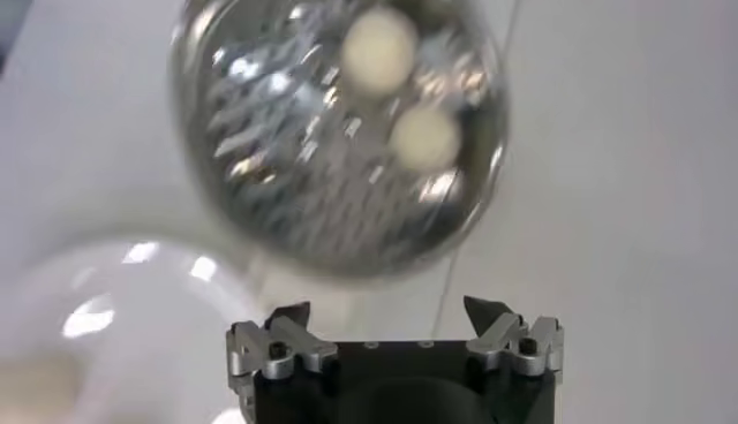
nearest pick (pixel x=215, y=222, the steamer near x=336, y=138) ... the steamer near x=336, y=138
estimated depth of pixel x=714, y=66 ... 0.787 m
pixel x=388, y=67 or pixel x=183, y=332 nearer camera ... pixel x=388, y=67
depth reading for pixel x=557, y=231 ... 0.626 m
Distance (the steamer near x=336, y=138, pixel x=215, y=222) ... 0.199 m
